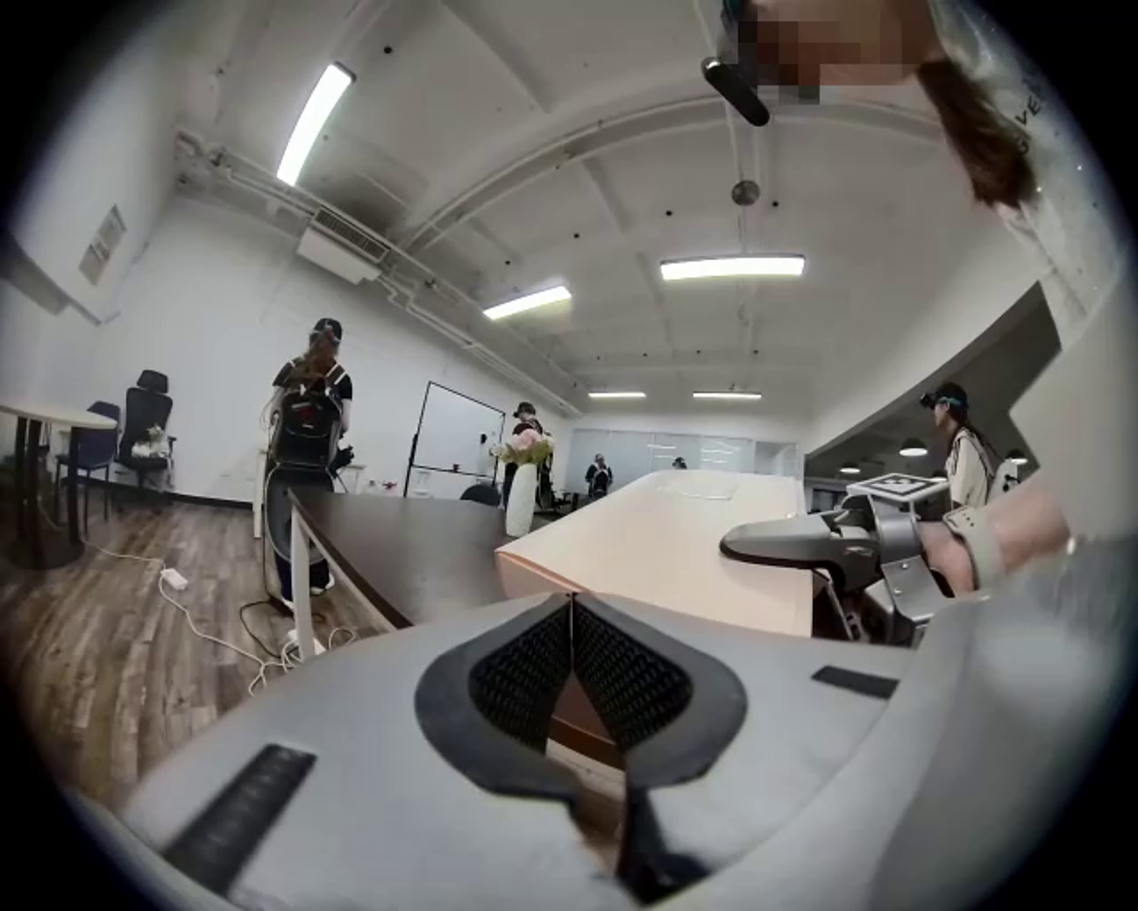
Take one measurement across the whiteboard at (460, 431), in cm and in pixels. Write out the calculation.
Physical size ≈ 89.6 cm
Edges: (452, 472), (467, 397)
Size in the image = √((467 - 452)² + (472 - 397)²) = 76 px
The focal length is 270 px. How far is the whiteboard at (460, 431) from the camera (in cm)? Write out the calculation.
Distance = focal length × physical size / size in the image = 270 × 89.6 / 76 = 318.3 cm
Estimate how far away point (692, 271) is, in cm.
195.3
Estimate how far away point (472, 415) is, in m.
3.12
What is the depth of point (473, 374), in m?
4.52
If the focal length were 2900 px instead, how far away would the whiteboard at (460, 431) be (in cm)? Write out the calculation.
Distance = focal length × physical size / size in the image = 2900 × 89.6 / 76 = 3418.9 cm
